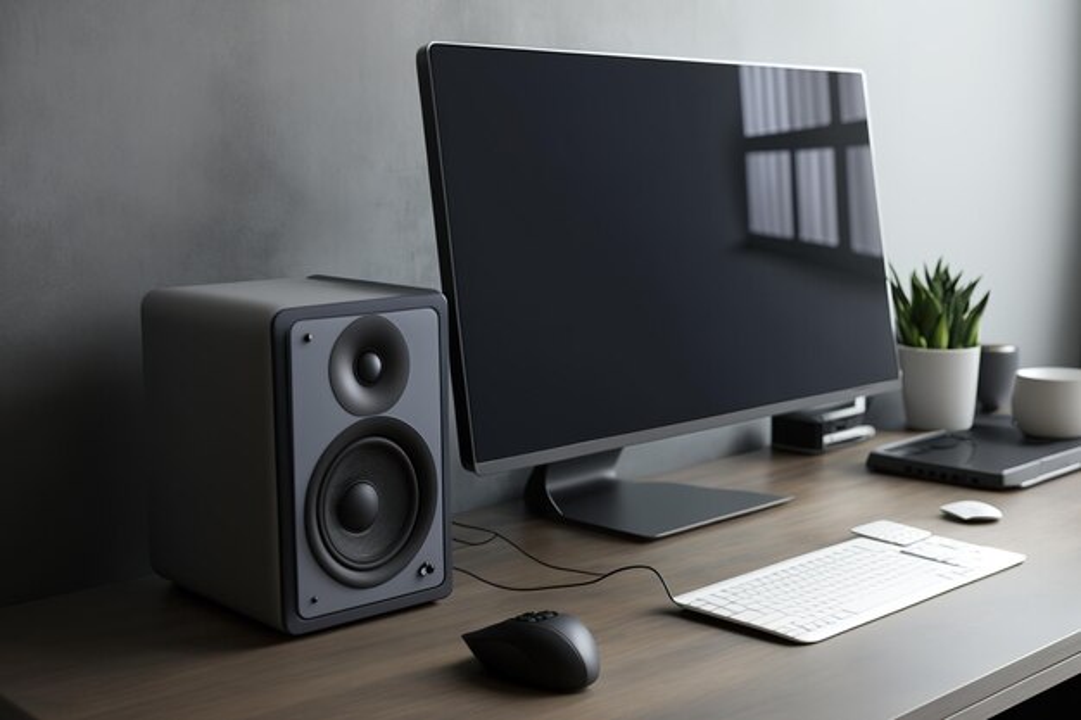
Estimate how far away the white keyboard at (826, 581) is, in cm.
142.4
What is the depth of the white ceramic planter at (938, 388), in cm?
212.3
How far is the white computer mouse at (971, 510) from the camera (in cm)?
167.3
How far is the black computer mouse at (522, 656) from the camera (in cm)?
117.3
